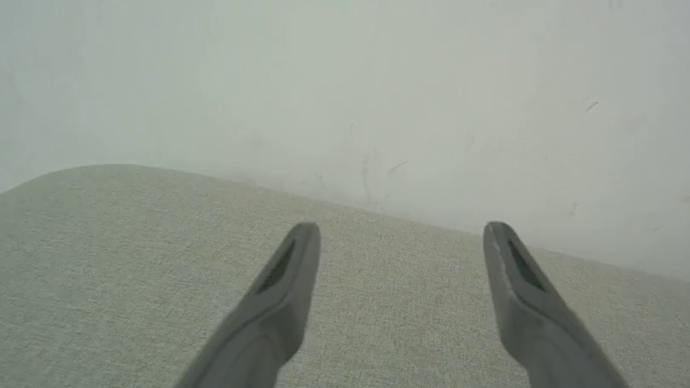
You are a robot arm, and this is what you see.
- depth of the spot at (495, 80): 17 inches
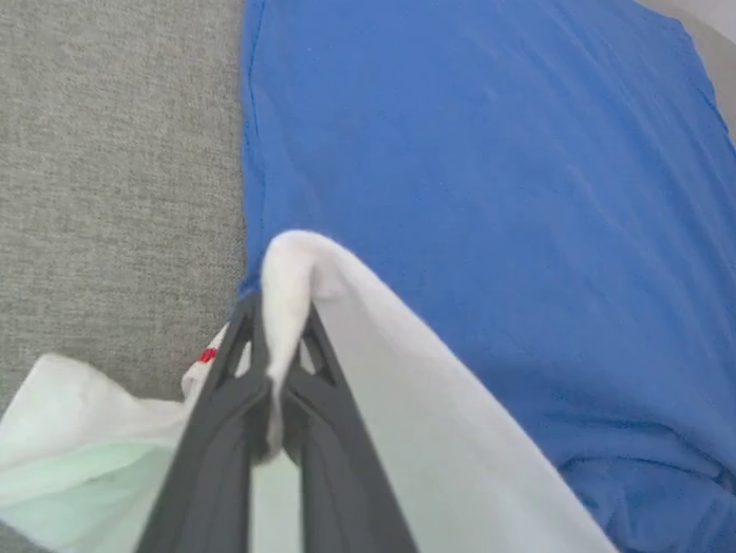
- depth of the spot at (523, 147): 9 inches
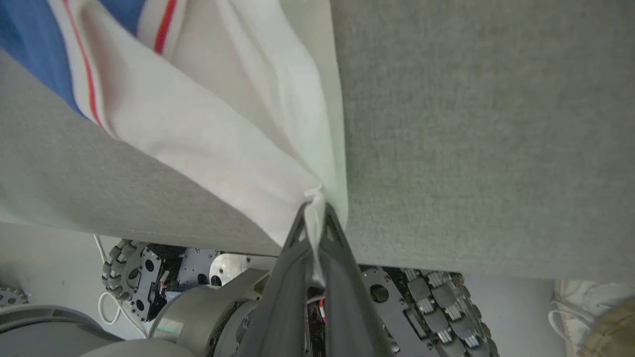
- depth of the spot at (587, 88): 3 inches
